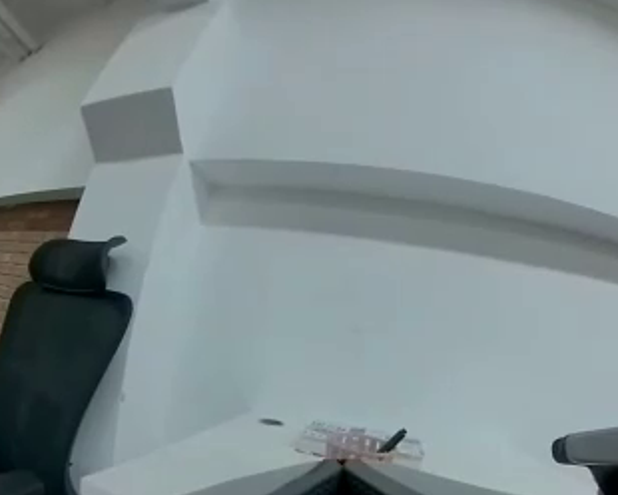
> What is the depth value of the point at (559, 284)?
about 767 mm
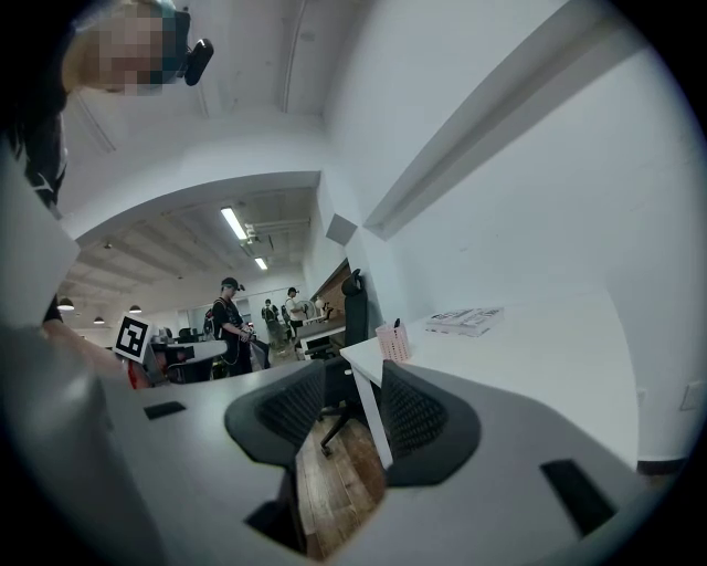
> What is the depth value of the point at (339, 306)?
about 2908 mm
